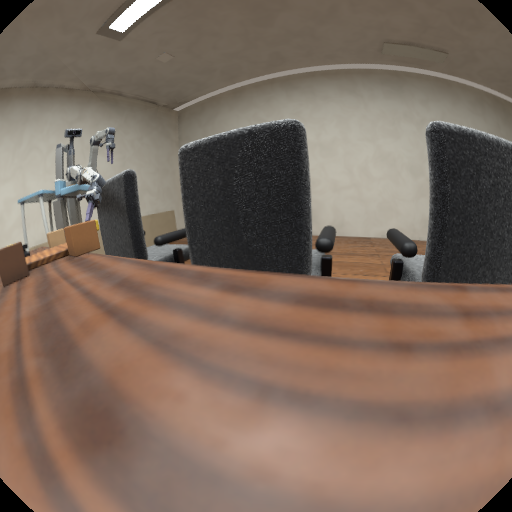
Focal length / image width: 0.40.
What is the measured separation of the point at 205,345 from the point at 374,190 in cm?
388.6

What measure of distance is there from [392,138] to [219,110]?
363.5 cm

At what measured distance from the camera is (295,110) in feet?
10.424

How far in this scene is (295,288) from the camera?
0.146 m

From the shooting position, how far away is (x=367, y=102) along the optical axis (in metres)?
2.583

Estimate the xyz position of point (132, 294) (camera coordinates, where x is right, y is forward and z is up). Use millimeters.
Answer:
(-105, 150, -33)

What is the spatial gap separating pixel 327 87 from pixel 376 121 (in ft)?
3.692

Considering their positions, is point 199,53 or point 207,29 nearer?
point 207,29

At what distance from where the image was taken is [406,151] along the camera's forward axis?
260.2 centimetres

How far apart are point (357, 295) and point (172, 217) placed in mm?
4978

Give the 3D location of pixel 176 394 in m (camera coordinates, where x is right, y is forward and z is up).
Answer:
(-0.031, 0.062, -0.054)

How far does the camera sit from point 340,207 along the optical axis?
3.457 meters

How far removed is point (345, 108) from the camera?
9.188 ft

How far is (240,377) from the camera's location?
0.072 m

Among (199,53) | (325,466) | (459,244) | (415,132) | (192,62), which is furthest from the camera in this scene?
(415,132)

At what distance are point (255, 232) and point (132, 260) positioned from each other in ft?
1.429

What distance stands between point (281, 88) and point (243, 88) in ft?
2.851

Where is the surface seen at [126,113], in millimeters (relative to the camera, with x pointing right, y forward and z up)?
(-2659, 2869, 2926)

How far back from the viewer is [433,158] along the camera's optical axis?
1.224 feet

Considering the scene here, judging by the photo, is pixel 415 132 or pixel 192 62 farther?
pixel 415 132

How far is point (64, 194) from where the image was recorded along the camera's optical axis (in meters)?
0.897

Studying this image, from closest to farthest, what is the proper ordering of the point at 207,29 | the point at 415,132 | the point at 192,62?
the point at 207,29 < the point at 192,62 < the point at 415,132

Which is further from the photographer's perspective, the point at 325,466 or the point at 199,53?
the point at 199,53
